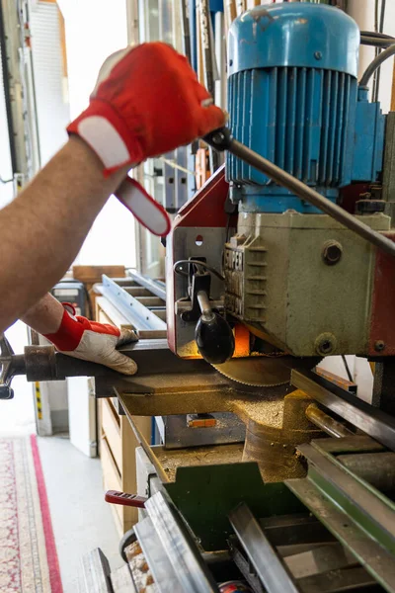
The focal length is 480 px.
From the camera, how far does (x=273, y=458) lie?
0.98 metres

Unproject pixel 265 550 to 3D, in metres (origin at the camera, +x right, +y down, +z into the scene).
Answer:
(0.08, 0.31, 0.58)

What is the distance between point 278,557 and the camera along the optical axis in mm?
560

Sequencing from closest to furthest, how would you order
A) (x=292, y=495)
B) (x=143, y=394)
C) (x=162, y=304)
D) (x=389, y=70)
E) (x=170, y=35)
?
(x=292, y=495) → (x=143, y=394) → (x=389, y=70) → (x=162, y=304) → (x=170, y=35)

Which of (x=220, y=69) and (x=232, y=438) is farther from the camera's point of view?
(x=220, y=69)

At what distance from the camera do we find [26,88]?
3.59 meters

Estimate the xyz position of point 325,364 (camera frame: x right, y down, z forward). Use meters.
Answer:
(0.45, 0.24, 1.68)

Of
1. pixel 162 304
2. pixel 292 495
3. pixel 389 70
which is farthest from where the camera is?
pixel 162 304

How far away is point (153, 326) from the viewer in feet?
5.09

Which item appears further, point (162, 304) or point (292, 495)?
point (162, 304)

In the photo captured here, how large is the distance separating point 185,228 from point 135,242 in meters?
2.39

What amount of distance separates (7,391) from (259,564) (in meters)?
0.71

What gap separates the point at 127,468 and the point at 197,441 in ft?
2.92

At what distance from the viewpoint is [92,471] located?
9.29 feet

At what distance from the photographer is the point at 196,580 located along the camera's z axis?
0.56m

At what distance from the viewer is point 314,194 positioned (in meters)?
0.65

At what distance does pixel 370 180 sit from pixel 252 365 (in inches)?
20.0

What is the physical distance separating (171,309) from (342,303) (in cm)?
38

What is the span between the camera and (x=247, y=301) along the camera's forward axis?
77 centimetres

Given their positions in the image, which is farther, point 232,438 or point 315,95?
point 232,438

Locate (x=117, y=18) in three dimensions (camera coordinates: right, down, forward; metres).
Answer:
(-0.55, -1.92, 3.32)

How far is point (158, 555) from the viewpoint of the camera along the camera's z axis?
25.4 inches

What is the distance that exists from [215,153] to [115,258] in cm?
221
